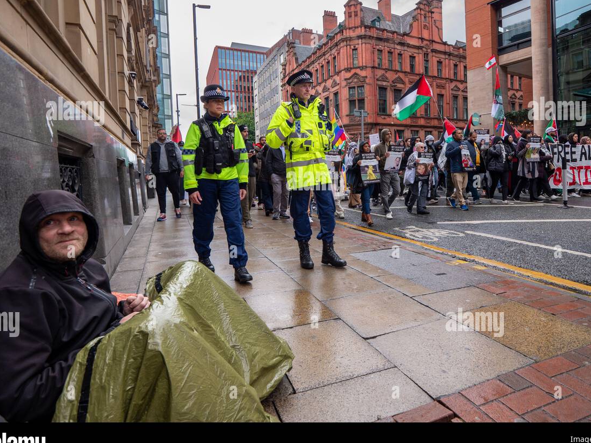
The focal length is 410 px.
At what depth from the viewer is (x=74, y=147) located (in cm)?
410

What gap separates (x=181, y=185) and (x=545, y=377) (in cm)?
1145

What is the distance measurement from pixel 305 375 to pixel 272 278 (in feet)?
7.10

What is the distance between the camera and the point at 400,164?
33.5ft

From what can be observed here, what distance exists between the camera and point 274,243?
21.6ft

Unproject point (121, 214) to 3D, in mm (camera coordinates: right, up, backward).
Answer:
(-2808, 121, -6769)

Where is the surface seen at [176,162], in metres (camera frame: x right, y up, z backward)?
(-2.74, 1.37, -9.54)

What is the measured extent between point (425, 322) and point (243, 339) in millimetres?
1525

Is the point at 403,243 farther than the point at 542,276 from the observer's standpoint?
Yes

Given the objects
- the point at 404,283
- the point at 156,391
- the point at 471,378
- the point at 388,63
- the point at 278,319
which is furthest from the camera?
the point at 388,63

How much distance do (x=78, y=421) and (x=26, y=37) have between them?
10.2 feet

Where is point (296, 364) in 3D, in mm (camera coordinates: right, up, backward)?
(7, -852, -2464)

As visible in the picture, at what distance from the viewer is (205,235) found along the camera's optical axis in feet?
15.2

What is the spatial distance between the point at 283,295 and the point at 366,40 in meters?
47.4

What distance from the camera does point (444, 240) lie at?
245 inches

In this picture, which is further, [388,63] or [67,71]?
[388,63]

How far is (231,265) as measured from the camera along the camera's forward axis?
4.87 meters

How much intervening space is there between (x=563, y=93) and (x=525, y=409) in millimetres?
25094

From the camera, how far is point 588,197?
1206 cm

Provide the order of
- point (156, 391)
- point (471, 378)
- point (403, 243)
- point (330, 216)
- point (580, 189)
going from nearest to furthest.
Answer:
point (156, 391) → point (471, 378) → point (330, 216) → point (403, 243) → point (580, 189)

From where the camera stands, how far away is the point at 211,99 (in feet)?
14.6

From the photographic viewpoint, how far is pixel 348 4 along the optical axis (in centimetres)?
4534

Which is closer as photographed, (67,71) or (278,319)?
(278,319)
